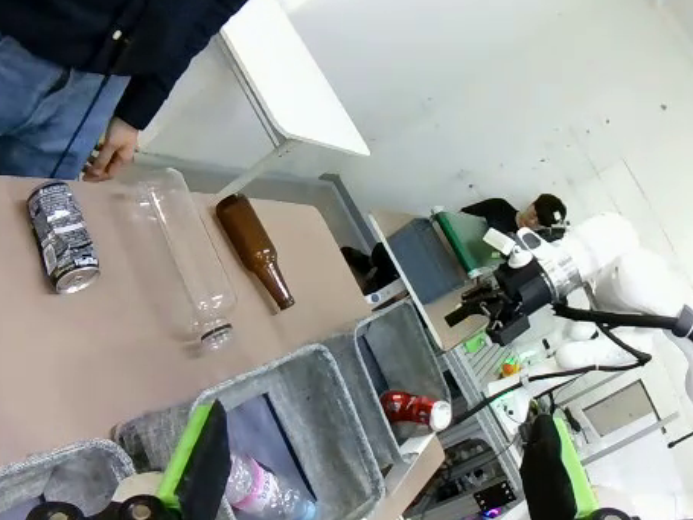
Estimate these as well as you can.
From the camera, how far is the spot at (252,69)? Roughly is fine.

136 cm, roughly.

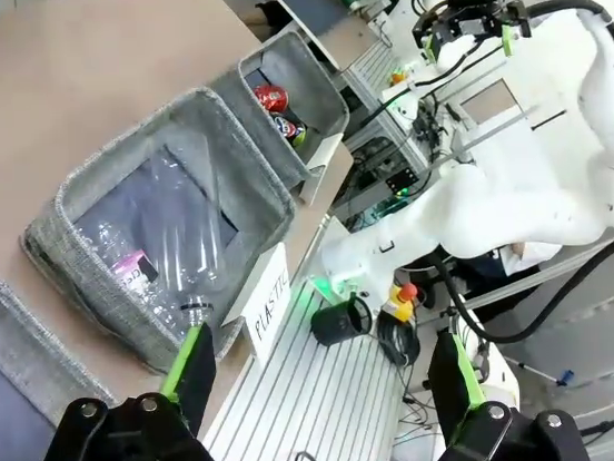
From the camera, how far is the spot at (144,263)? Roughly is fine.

42 cm, roughly.

